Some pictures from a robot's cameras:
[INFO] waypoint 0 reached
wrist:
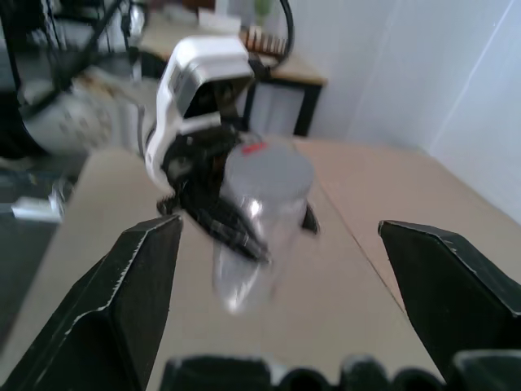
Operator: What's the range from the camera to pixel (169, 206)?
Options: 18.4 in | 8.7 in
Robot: 8.7 in
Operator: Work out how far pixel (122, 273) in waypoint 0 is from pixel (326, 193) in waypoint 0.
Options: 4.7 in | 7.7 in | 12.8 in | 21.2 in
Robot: 21.2 in
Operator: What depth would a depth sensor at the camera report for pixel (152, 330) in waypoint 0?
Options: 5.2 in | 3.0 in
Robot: 3.0 in
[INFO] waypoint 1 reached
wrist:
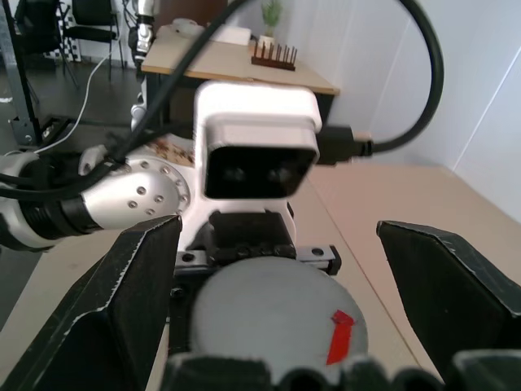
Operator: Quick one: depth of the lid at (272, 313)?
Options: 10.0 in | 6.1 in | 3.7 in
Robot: 3.7 in
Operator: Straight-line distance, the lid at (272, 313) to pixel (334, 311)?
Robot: 0.8 in.
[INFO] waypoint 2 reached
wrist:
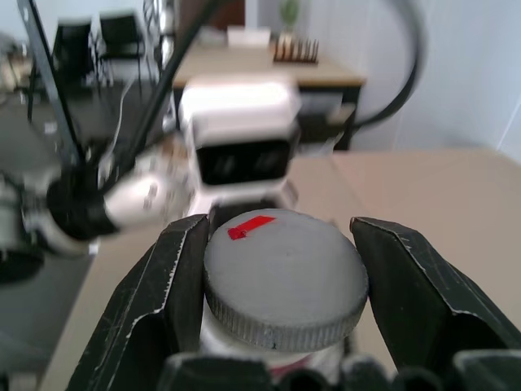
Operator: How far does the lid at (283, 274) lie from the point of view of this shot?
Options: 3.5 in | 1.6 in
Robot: 3.5 in
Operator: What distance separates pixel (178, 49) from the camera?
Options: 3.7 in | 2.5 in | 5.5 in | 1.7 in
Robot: 5.5 in
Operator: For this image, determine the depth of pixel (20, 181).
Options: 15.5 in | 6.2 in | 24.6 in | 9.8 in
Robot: 9.8 in
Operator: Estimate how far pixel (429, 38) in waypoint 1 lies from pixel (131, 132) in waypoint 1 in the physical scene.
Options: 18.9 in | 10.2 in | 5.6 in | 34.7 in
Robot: 5.6 in
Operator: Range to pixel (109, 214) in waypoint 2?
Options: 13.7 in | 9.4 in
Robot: 9.4 in
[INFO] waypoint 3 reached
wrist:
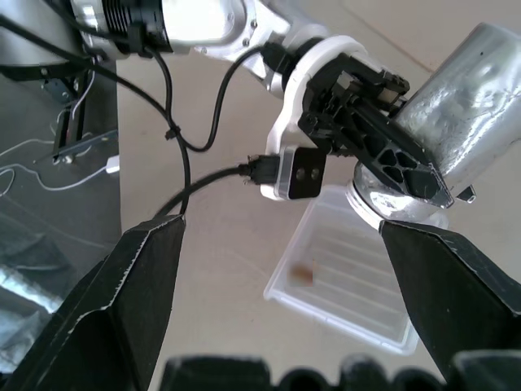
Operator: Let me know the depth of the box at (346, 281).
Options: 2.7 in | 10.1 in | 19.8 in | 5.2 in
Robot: 10.1 in
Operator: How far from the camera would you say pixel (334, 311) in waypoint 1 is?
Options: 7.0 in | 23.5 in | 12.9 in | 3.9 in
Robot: 3.9 in
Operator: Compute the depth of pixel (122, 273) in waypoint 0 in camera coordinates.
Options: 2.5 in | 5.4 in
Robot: 2.5 in
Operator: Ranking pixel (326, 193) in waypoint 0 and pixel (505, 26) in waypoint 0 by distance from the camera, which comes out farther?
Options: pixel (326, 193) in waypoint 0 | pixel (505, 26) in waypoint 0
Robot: pixel (505, 26) in waypoint 0
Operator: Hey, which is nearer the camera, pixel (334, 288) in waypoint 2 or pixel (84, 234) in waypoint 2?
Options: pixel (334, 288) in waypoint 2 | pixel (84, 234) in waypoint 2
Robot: pixel (334, 288) in waypoint 2
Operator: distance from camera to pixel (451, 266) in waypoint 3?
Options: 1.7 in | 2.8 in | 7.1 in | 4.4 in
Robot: 2.8 in
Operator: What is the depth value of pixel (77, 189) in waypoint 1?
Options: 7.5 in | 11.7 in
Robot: 7.5 in
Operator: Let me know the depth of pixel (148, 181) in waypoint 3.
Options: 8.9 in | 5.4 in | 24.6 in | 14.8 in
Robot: 14.8 in
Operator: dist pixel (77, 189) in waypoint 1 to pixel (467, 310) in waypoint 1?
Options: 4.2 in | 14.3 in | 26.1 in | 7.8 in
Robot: 7.8 in
